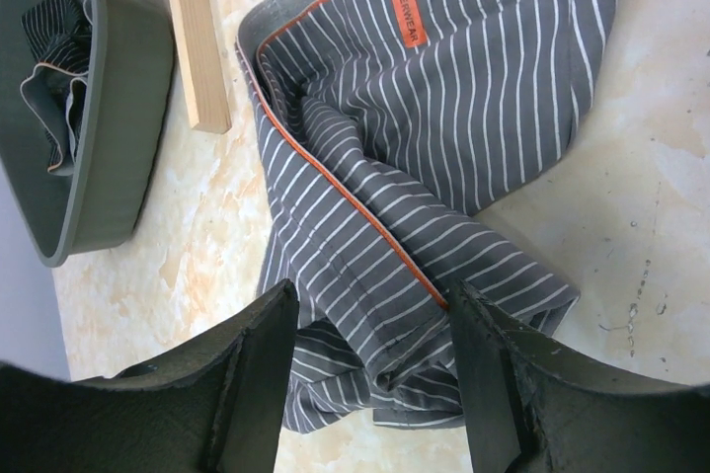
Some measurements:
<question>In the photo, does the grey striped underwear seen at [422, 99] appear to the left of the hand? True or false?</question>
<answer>false</answer>
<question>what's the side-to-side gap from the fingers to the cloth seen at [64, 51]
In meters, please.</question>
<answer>About 0.257 meters left, I think.</answer>
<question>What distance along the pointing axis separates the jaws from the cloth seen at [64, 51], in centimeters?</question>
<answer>26.2 centimeters forward.</answer>
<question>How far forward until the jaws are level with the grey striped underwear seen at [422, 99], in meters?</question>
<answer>0.074 meters from the fingertips.</answer>
